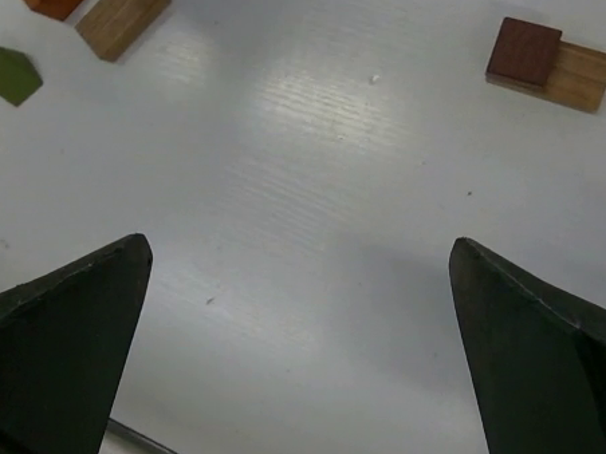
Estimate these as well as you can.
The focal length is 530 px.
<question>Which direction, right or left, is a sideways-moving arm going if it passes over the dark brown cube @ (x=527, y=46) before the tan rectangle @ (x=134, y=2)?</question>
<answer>left</answer>
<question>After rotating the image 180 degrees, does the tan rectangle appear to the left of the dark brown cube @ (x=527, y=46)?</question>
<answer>no</answer>
